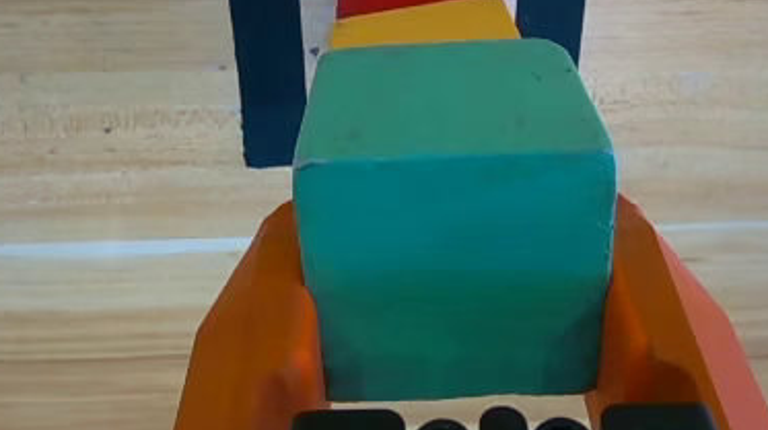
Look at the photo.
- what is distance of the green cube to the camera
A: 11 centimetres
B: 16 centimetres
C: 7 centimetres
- A
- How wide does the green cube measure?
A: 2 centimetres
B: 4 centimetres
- B
